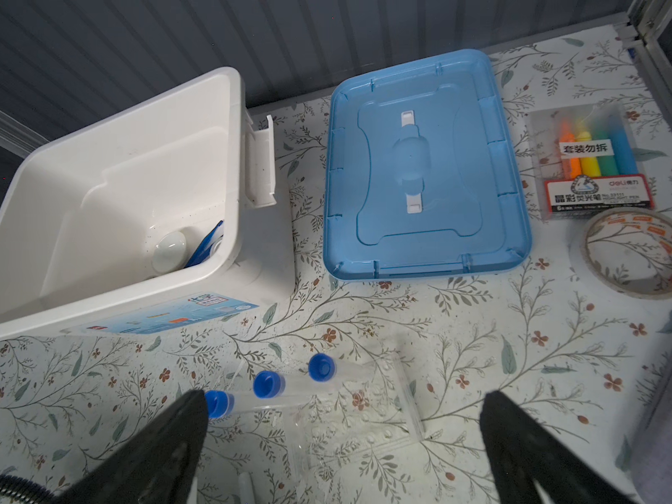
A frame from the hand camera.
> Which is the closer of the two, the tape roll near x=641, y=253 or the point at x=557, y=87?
The tape roll near x=641, y=253
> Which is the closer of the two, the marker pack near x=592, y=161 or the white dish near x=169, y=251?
The marker pack
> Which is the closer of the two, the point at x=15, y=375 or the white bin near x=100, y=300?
The white bin near x=100, y=300
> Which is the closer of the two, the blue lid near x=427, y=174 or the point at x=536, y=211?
The point at x=536, y=211
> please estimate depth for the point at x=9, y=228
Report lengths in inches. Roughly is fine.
14 in
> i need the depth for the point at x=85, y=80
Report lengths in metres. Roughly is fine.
0.54 m
